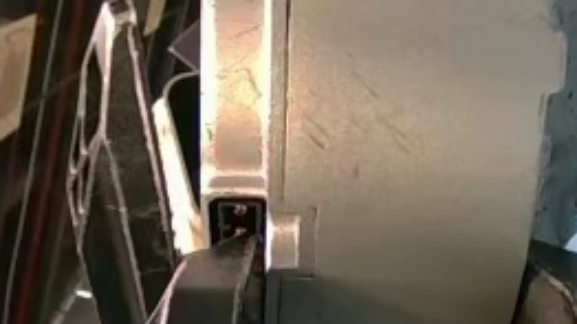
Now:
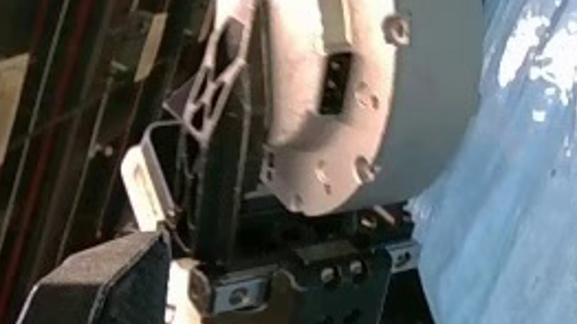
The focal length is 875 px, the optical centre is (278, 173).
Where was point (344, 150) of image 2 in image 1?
moved
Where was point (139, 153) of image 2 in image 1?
moved
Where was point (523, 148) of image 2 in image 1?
hidden
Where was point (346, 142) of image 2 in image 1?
moved
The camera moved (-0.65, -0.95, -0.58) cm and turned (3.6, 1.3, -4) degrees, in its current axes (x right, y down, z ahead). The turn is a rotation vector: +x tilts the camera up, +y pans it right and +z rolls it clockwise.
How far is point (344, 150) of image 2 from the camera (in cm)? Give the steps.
Match in image 1: it moved, so can't triangulate
Depth by eye ≈ 19.2 cm
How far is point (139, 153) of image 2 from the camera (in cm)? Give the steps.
Match in image 1: it moved, so can't triangulate
Depth by eye ≈ 28.3 cm
